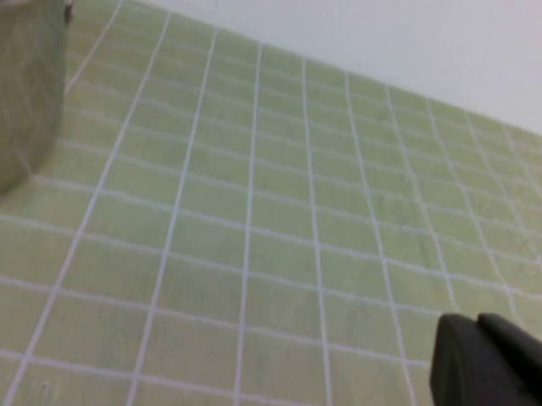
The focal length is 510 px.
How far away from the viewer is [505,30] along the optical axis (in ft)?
1.762

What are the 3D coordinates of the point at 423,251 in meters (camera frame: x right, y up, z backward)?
(0.114, -0.028, -0.381)

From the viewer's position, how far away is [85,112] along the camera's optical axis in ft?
1.234

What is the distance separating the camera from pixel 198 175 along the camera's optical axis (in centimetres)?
36.5

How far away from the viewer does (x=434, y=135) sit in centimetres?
52.8

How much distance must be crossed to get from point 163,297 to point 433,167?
0.302 metres

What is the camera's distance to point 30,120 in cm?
27.6

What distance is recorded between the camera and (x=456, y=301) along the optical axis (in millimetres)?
352

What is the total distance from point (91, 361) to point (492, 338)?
0.640 ft

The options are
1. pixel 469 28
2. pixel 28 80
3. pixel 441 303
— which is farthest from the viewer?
pixel 469 28

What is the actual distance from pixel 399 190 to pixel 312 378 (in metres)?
0.210

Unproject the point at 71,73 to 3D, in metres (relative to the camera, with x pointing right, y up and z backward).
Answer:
(-0.155, 0.111, -0.406)

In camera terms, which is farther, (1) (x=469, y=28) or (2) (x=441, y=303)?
(1) (x=469, y=28)

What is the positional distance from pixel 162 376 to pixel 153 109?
229 millimetres

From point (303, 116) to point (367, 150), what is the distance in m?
0.066

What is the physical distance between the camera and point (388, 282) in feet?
1.133

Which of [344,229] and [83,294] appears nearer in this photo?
[83,294]

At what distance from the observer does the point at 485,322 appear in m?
0.109

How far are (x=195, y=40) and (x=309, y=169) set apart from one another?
199 millimetres

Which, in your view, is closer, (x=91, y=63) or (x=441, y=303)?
(x=441, y=303)

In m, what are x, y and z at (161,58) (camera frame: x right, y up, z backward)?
(-0.097, 0.140, -0.466)

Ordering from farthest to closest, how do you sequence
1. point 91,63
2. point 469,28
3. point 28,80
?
1. point 469,28
2. point 91,63
3. point 28,80

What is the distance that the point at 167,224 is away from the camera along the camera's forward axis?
1.053ft
